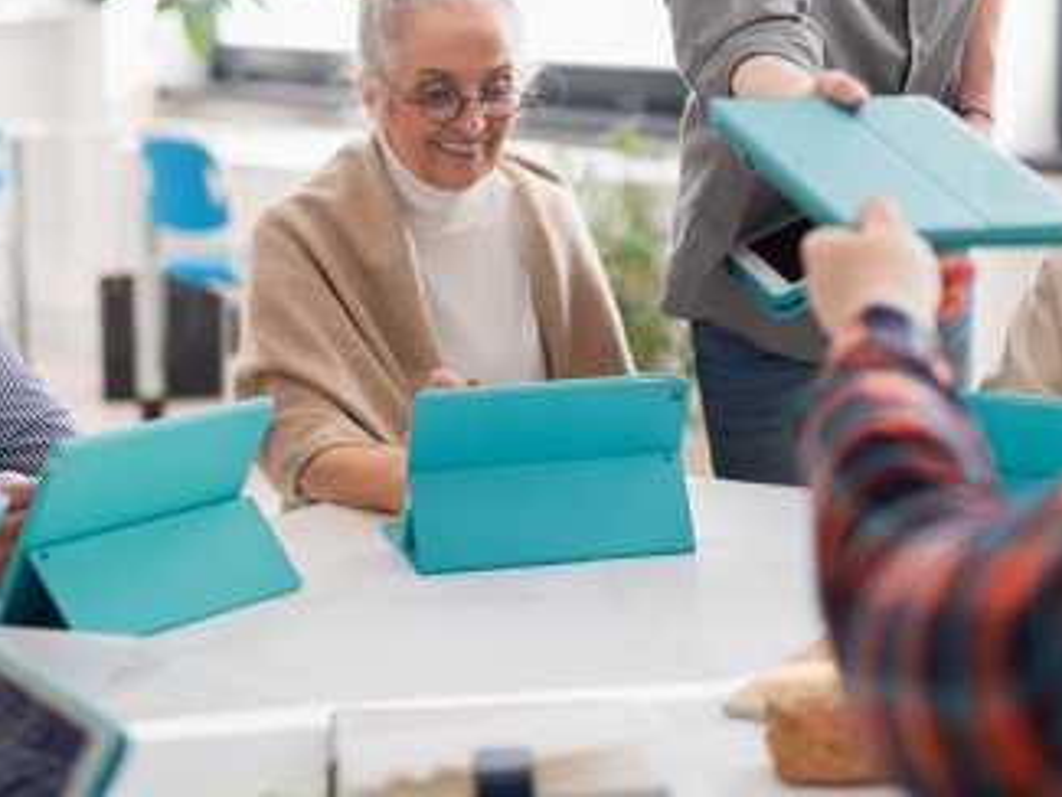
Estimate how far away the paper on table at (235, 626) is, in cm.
161.2
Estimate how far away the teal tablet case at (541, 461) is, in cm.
177.9
